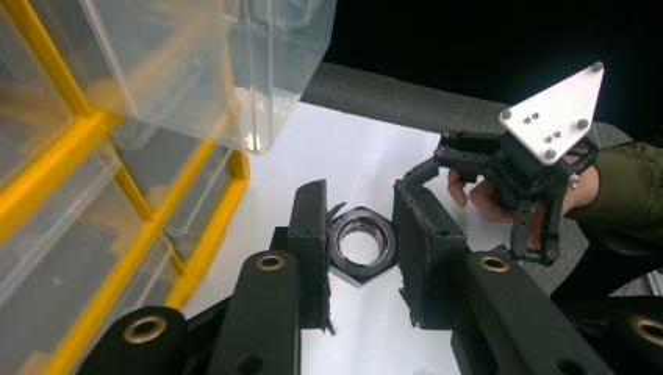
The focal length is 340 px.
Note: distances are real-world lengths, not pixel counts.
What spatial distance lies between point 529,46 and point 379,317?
51.29 inches

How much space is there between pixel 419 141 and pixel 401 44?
103.6 cm

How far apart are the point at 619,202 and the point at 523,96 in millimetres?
1266

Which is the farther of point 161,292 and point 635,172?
point 635,172

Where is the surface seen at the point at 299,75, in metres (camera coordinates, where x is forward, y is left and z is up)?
(0.178, 0.017, 0.059)

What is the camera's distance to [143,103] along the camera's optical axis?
0.508ft

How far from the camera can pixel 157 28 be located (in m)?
0.122

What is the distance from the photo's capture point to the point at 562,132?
24.8cm

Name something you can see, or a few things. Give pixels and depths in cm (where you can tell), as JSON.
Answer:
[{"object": "steel hex nut", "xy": [360, 242], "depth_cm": 38.1}, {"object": "clear drawer", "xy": [235, 71]}]

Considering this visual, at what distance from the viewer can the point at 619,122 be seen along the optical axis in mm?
1412

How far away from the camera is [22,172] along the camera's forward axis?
141 millimetres

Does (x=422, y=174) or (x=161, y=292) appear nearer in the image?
(x=161, y=292)

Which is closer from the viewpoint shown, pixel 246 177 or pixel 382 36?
pixel 246 177

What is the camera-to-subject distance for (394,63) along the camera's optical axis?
1459 mm

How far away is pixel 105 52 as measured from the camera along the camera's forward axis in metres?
0.135

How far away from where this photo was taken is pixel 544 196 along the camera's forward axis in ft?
0.932

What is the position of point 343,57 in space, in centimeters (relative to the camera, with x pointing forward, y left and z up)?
(150.4, -5.2, 58.0)

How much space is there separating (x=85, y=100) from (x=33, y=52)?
0.028 metres
